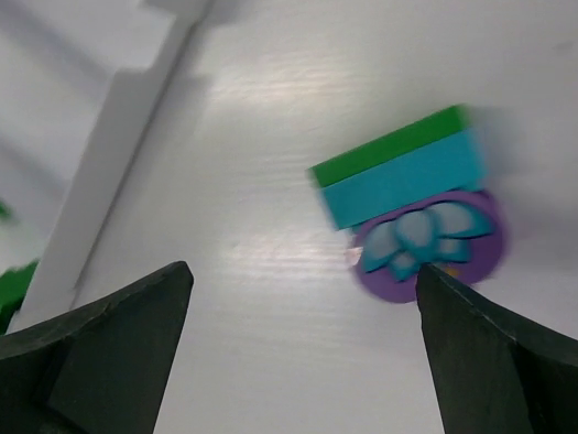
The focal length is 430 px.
Input: Guess how far the tabletop seen at x=286, y=399 is from the lens. I need it in inches.
Output: 9.8 inches
Input: Figure out whether the point at x=548, y=366 or the point at x=252, y=389 is nearer the camera.
Output: The point at x=548, y=366
Input: So how much further back is the point at x=241, y=226 than the point at x=0, y=371, then? I need it in inches.
Output: 6.6 inches
Input: Can you tell if the point at x=535, y=186 is more than 9.5 inches away from the camera? Yes or no?
Output: No
